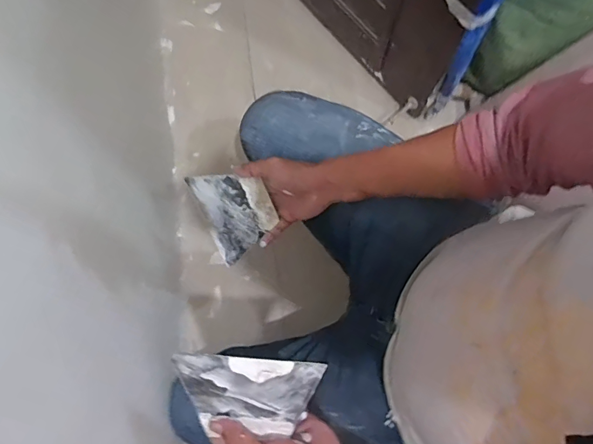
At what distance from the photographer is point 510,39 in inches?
29.19

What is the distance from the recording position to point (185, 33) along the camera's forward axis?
991 mm

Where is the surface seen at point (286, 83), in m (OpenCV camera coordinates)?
(-0.022, -0.307, 0.953)

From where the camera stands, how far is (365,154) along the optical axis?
53.5 centimetres

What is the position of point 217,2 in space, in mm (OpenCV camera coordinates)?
(-186, -516, 1012)

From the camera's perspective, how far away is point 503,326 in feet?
1.188

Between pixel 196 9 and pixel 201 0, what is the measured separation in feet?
0.109

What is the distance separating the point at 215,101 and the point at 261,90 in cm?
10.6

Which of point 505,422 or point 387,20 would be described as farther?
point 387,20

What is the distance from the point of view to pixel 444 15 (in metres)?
0.672

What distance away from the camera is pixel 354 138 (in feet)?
1.960

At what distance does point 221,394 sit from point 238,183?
0.956 feet

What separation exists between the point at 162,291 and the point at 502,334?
0.533 m

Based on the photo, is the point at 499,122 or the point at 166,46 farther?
the point at 166,46

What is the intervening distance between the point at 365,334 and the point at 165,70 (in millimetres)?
746

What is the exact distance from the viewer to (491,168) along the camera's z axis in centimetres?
45.2

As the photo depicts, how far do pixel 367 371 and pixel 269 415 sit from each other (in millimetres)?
178

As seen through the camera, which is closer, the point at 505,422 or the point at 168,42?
the point at 505,422

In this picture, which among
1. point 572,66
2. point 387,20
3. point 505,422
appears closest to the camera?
point 505,422

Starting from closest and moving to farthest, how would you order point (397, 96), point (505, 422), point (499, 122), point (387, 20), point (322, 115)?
point (505, 422) → point (499, 122) → point (322, 115) → point (387, 20) → point (397, 96)

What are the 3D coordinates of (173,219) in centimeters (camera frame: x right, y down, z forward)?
(-23.9, -0.5, 83.8)

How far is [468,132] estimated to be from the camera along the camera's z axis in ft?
1.525

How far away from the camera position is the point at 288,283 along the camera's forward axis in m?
0.962
